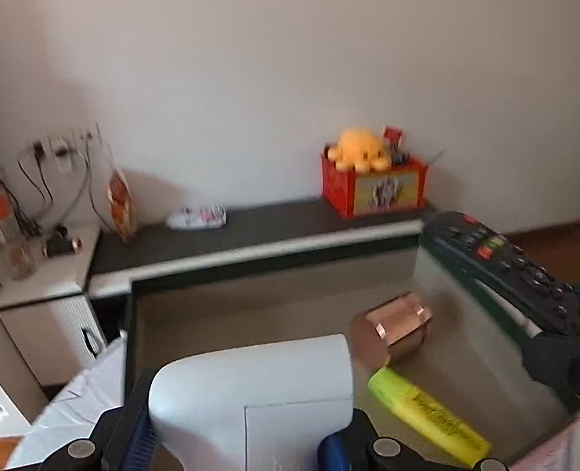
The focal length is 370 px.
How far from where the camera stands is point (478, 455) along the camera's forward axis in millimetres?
188

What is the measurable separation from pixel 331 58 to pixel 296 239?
2.099 feet

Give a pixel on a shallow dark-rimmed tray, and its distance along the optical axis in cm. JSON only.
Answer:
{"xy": [510, 317], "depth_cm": 24.4}

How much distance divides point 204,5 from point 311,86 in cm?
44.2

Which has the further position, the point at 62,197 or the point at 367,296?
the point at 62,197

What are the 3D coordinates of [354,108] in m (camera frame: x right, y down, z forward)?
(0.241, -0.458, 1.273)

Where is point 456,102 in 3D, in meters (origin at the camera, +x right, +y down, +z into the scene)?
(0.713, -0.569, 1.387)

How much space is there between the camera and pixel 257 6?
3.342 ft

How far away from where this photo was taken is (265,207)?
1.285m

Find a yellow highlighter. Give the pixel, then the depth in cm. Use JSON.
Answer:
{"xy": [430, 416], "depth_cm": 21.5}

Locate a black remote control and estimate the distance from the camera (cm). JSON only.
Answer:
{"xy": [496, 260], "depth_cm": 12.4}

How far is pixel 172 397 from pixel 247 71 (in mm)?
1178

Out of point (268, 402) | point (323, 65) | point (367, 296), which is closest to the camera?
point (268, 402)

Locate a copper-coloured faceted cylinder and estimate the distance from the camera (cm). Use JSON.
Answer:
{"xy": [392, 331], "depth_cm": 25.4}

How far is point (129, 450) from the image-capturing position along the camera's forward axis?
2.72 inches

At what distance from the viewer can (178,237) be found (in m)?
1.113

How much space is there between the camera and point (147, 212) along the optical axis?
1.207 metres

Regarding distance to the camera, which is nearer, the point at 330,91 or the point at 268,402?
the point at 268,402

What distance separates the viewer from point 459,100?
1.384 metres

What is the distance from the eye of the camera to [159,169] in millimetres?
1158

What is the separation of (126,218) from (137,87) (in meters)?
0.420
